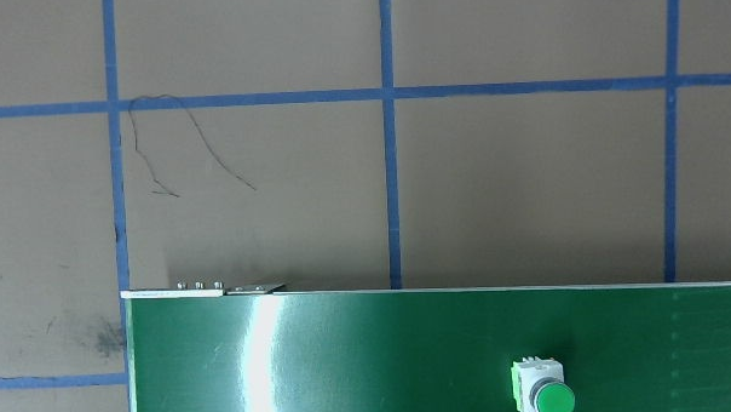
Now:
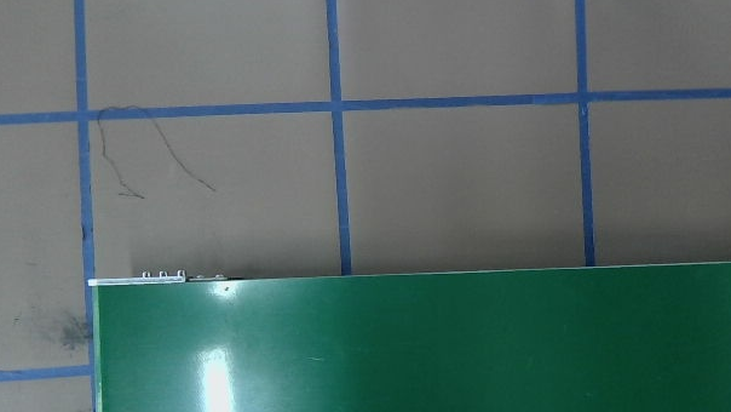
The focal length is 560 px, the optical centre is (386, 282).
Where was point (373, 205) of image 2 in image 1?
[426, 205]
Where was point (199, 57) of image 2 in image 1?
[236, 39]
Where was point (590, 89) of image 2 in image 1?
[679, 71]
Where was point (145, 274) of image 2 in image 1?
[181, 285]
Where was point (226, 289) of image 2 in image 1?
[267, 303]
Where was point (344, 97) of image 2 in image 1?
[396, 83]
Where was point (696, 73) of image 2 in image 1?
out of view
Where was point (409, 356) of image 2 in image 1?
[465, 381]
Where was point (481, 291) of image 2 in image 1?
[548, 310]
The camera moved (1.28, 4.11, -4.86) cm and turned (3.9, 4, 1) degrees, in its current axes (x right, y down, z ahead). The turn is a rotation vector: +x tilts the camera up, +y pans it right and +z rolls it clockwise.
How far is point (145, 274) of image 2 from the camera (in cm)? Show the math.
In image 1: (181, 285)
Lens distortion: small
Without the rotation = (181, 285) rotated by (-3.9, -4, -1) degrees = (135, 328)
Disparity in y = 328 - 274 = 54 px
Pixels from centre = 328 - 282 = 46 px
Depth = (focal length * move down - pixels from centre * move ahead) / disparity = (560 * 4.11 - 46 * (-4.86)) / 54 = (2301.6 - (-223.56)) / 54 = 2525.16 / 54 = 46.8 cm
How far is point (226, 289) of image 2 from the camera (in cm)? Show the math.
In image 1: (267, 303)
Lens distortion: small
Without the rotation = (267, 303) rotated by (-3.9, -4, -1) degrees = (225, 345)
Disparity in y = 345 - 289 = 56 px
Pixels from centre = 345 - 282 = 63 px
Depth = (focal length * move down - pixels from centre * move ahead) / disparity = (560 * 4.11 - 63 * (-4.86)) / 56 = (2301.6 - (-306.18)) / 56 = 2607.78 / 56 = 46.6 cm
